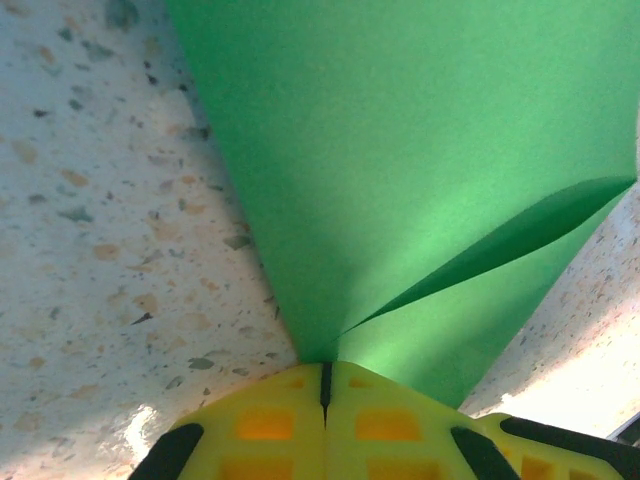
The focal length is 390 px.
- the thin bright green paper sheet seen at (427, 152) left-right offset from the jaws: right 0.8 in
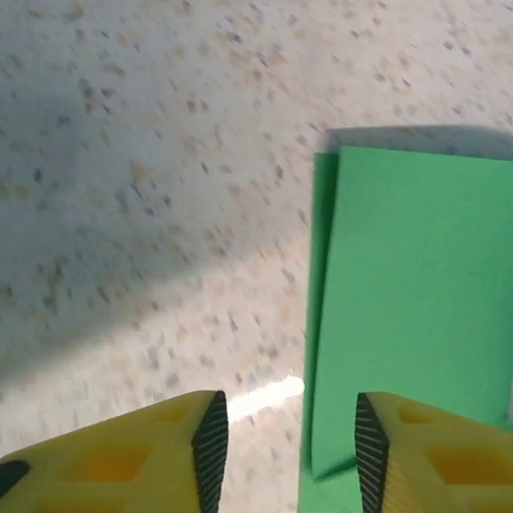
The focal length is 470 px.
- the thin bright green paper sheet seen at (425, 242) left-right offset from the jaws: right 1.7 in
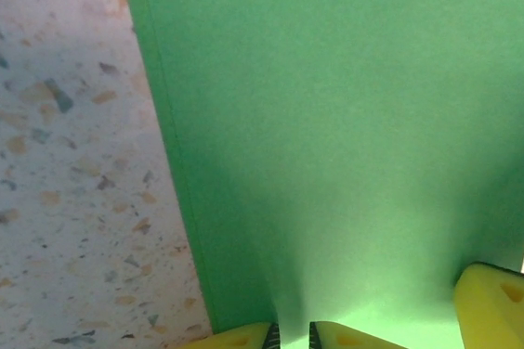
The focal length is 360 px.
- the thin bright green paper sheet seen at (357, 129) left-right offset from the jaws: right 0.6 in
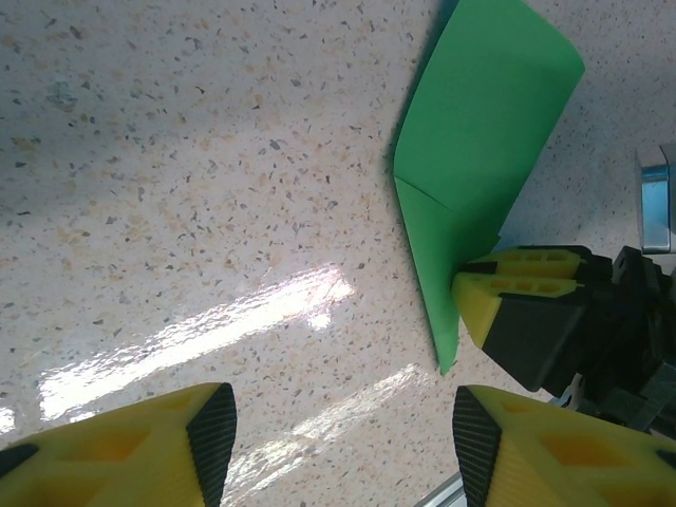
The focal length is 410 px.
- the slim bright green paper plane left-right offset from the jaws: right 3.4 in
